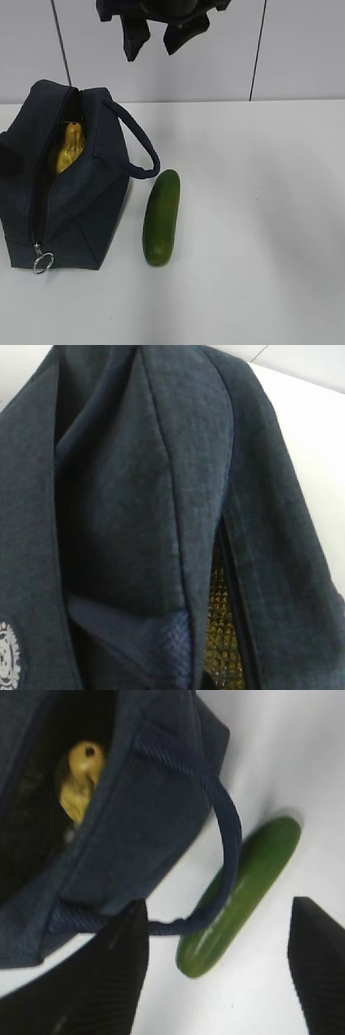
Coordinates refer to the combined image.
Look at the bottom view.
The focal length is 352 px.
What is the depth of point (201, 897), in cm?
32.7
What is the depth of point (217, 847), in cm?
35.4
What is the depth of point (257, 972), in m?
0.346
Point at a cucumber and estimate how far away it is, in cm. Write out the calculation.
Location: (242, 894)
Edge pixels: (186, 974), (289, 816)
Apparent size = √((289 − 186)² + (974 − 816)²) = 189 px
Physical size ≈ 17.1 cm
Depth = focal length × physical size ÷ apparent size = 352 × 17.1 ÷ 189 = 31.8 cm
